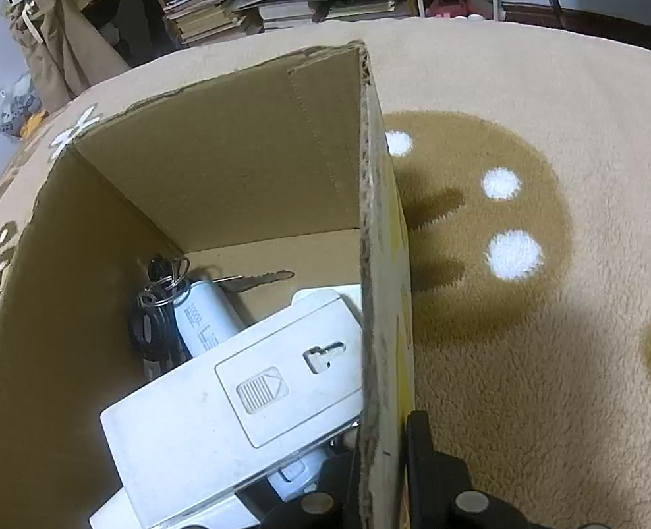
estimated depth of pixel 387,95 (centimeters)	27
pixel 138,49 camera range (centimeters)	112
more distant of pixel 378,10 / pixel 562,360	pixel 378,10
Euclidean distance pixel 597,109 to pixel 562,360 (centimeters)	19
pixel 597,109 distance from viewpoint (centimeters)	22
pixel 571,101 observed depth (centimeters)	23
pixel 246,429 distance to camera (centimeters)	12
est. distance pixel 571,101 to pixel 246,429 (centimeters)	28
